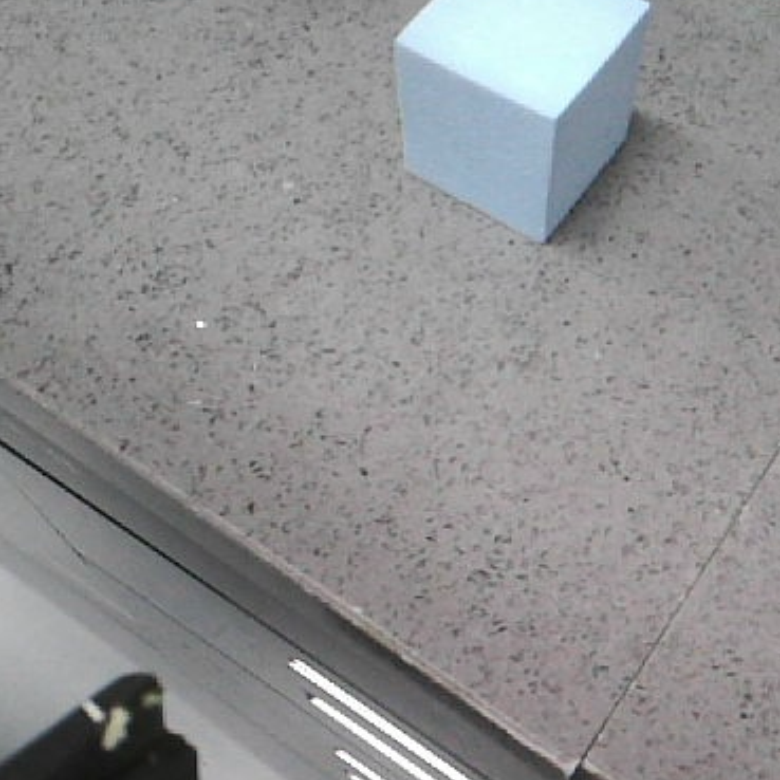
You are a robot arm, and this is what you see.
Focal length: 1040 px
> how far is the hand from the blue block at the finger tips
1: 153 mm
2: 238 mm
2: 238 mm
